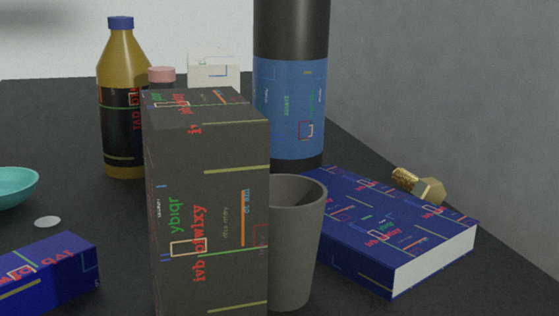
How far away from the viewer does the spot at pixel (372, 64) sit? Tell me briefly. 97.6 cm, roughly.
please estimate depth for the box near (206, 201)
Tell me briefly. Close to 30.8 cm.
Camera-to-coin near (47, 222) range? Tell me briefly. The coin near (47, 222) sits about 54.2 cm away.
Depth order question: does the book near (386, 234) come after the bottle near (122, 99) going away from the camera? Nope.
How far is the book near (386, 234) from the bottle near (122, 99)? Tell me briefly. Somewhere around 34.5 cm.
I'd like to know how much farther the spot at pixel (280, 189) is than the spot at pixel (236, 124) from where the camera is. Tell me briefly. It's 13.8 cm farther away.
